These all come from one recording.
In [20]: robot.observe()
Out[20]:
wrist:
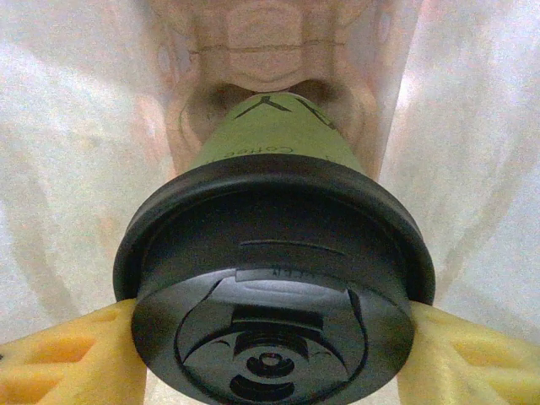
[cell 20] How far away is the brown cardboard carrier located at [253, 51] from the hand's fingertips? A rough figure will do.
5 inches.
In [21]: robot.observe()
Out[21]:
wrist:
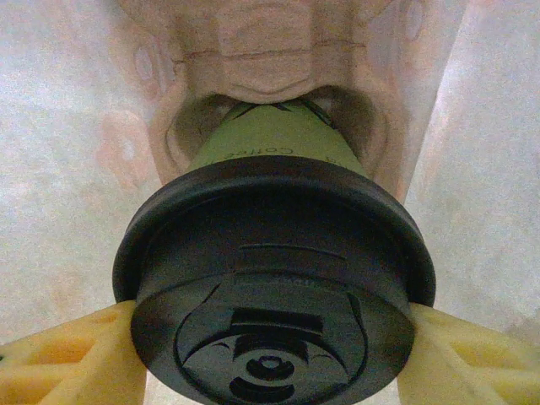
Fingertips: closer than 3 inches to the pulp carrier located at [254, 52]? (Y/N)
N.
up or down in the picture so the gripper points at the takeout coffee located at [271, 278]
Up.
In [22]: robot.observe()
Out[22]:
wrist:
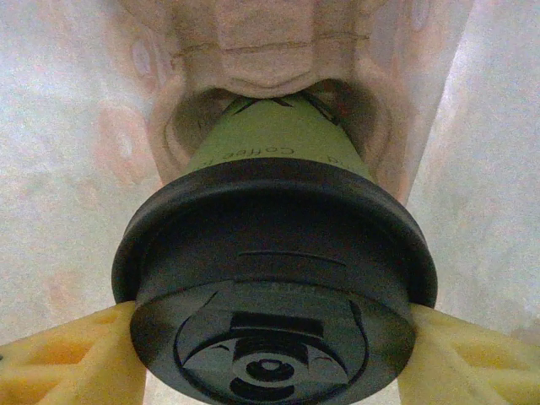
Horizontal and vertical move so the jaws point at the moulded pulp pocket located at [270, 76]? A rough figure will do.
Left 0 inches / up 2 inches.
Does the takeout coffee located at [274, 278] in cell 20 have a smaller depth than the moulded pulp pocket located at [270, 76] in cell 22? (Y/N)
Y.
